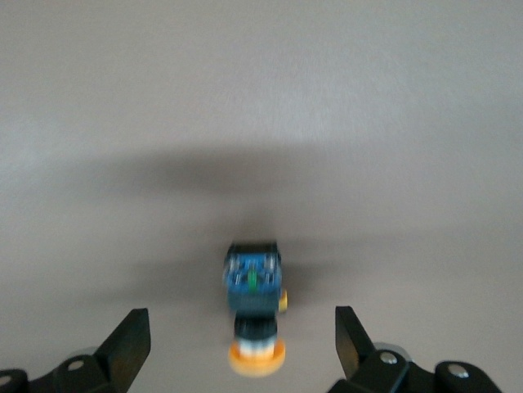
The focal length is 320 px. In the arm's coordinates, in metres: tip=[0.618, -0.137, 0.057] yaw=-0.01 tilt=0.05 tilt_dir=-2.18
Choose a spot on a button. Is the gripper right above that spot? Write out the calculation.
Button: pixel (254, 308)
Where the gripper would land: (247, 285)
Gap right in the picture ≈ 0.004 m
Gap up in the picture ≈ -0.016 m
Picture right, in the arm's axes = (cos(yaw), sin(yaw)) = (cos(-0.01), sin(-0.01)) = (1.000, -0.010)
Picture up, in the arm's axes = (-sin(yaw), cos(yaw)) = (0.010, 1.000)
Move = gap right * picture right + gap up * picture up = 0.004 * (1.000, -0.010) + (-0.016) * (0.010, 1.000) = (0.004, -0.016) m
Goal = tip + move = (0.618, -0.137) + (0.004, -0.016) = (0.622, -0.153) m
Length of the move = sqrt(0.004^2 + (-0.016)^2) = 0.016 m
Lined up (within 0.02 m)? 0.016 < 0.02, so yes
